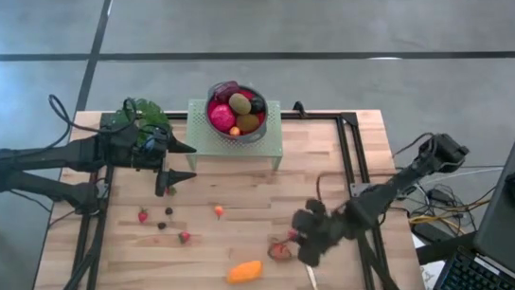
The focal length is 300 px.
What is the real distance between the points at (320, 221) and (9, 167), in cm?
75.8
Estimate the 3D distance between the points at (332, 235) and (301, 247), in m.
0.144
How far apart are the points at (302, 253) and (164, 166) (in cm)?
42.4
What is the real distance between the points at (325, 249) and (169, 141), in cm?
45.5
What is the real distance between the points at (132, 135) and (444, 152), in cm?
71.1
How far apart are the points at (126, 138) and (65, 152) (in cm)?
15.9
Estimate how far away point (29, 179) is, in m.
0.783
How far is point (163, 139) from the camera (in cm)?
68.3
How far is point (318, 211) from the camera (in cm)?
86.5
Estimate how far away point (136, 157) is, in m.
0.703
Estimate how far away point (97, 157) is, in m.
0.682
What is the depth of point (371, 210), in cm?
68.9
